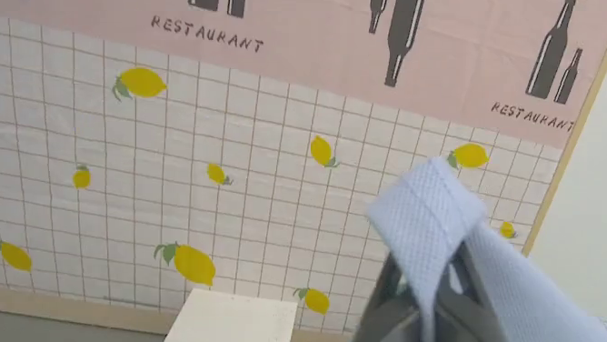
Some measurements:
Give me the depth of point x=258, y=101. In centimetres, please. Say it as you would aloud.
Eighty-two centimetres

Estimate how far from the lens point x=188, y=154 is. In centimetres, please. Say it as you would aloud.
Eighty-seven centimetres

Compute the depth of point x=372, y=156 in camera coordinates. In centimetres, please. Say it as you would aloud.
Eighty-four centimetres

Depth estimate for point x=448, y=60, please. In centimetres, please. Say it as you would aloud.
Seventy-six centimetres

